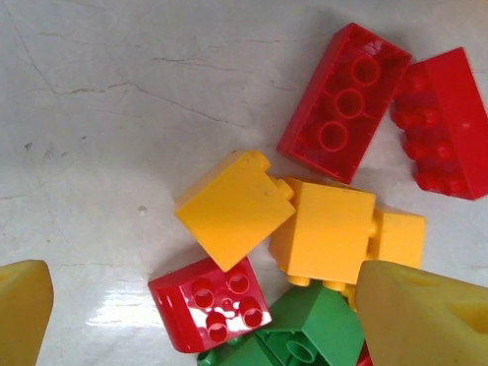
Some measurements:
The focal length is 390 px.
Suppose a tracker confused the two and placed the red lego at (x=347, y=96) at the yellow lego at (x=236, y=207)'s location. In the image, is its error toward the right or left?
left
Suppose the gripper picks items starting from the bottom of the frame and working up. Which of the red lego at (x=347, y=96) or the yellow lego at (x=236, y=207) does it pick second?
the red lego
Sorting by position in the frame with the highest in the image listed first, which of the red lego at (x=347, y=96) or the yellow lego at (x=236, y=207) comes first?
the red lego
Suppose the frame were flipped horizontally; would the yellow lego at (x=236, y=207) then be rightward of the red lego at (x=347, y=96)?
yes
